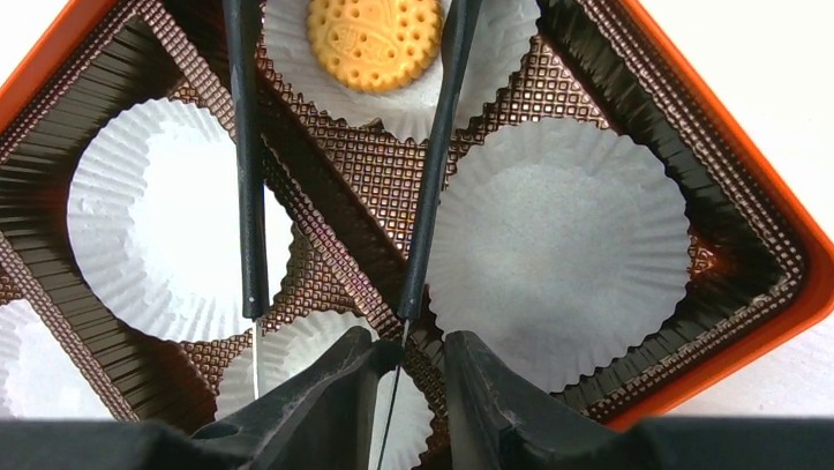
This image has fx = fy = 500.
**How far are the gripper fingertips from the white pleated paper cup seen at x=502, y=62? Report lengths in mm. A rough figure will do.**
93 mm

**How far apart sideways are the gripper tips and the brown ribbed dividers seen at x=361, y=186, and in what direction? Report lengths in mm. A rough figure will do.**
left 19 mm

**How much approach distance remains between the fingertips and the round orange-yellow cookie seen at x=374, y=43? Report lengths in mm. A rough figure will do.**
89 mm

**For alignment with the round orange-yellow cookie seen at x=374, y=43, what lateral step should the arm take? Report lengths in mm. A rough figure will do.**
left 12 mm

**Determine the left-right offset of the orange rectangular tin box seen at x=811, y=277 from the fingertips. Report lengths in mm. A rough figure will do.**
right 103 mm

